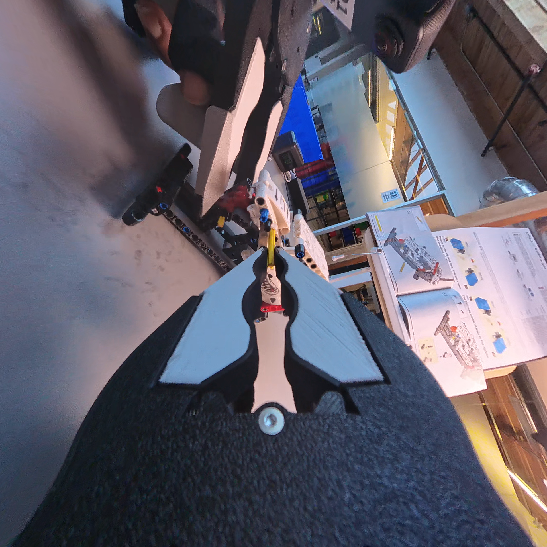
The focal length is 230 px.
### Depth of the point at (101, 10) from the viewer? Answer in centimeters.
approximately 15.3cm

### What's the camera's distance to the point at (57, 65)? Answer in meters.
approximately 0.116m

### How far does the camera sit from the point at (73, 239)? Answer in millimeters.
approximately 103mm

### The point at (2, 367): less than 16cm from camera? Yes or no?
yes

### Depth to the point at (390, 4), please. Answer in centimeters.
approximately 12.1cm

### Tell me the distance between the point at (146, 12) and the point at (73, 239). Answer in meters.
approximately 0.154m

